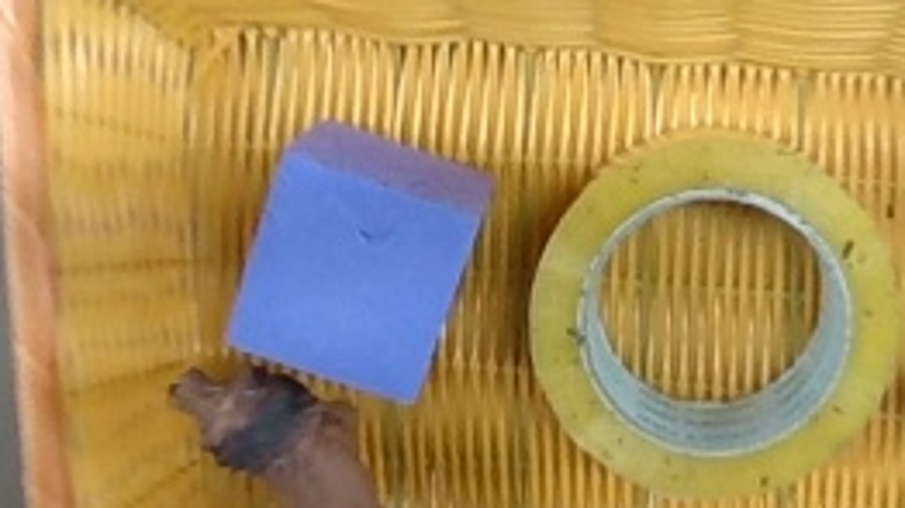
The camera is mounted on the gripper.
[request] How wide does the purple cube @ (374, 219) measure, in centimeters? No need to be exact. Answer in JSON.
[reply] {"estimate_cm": 6}
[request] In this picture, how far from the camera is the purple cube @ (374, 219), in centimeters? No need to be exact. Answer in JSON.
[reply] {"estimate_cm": 38}
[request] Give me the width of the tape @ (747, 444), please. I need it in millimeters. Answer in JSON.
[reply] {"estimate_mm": 110}
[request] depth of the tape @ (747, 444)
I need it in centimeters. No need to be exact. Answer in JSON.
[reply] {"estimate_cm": 41}
